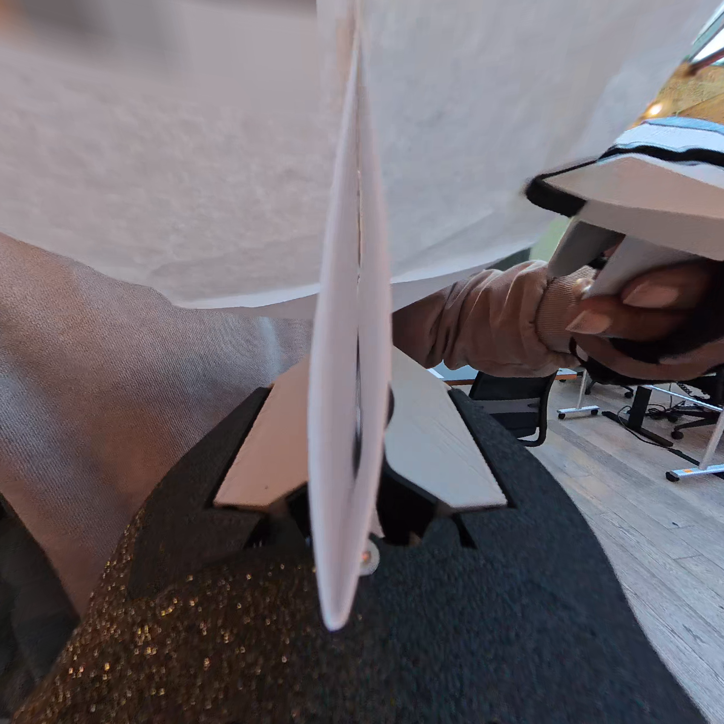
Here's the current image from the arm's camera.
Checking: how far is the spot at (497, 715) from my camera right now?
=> 1.5 in
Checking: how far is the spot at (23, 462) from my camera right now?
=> 5.7 in
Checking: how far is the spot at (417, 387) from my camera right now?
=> 3.8 in
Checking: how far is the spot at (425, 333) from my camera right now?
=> 13.3 in
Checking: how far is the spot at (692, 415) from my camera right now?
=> 102.4 in
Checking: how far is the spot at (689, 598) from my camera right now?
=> 49.2 in
